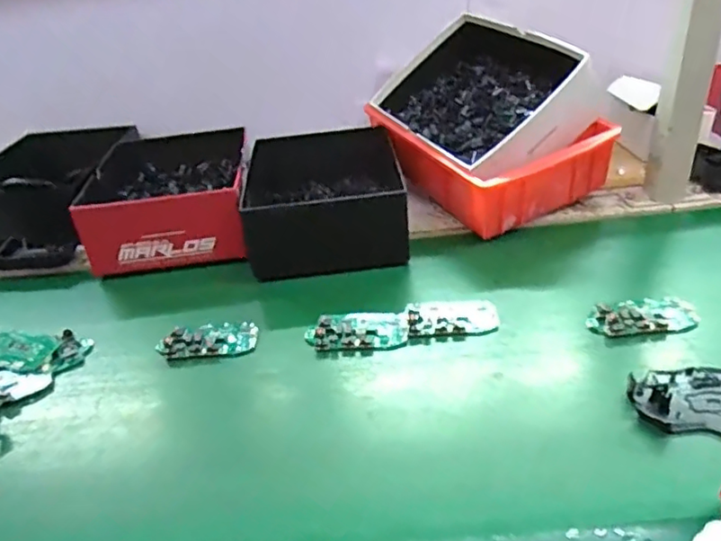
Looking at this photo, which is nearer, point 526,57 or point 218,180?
point 526,57

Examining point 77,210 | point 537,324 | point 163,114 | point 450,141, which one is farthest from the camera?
point 163,114

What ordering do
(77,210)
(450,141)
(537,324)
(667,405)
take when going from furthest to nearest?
1. (450,141)
2. (77,210)
3. (537,324)
4. (667,405)

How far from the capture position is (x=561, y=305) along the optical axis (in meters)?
0.61

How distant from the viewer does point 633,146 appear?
891 millimetres

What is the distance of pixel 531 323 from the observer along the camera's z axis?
22.71 inches

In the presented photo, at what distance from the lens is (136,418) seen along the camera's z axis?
0.53 meters

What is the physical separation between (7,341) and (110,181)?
296mm

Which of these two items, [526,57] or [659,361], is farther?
[526,57]

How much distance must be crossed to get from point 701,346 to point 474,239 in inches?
10.57

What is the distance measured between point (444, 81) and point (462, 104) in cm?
8.1

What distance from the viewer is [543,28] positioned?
90.1 cm

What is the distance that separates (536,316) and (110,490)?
0.41 metres

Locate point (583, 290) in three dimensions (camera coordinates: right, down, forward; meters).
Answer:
(0.242, 0.022, 0.640)

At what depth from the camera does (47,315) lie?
0.75 metres

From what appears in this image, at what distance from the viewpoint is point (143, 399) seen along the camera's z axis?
1.799 feet

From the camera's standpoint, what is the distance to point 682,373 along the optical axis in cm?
49.9

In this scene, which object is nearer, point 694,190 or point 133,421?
point 133,421

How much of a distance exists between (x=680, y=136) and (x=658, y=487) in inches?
17.04

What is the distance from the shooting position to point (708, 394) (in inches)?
18.73

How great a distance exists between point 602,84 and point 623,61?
4.3cm

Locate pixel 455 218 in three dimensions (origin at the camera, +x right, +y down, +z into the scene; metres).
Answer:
(0.121, -0.066, 0.749)

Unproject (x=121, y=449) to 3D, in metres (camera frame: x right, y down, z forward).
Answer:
(-0.205, 0.154, 0.505)
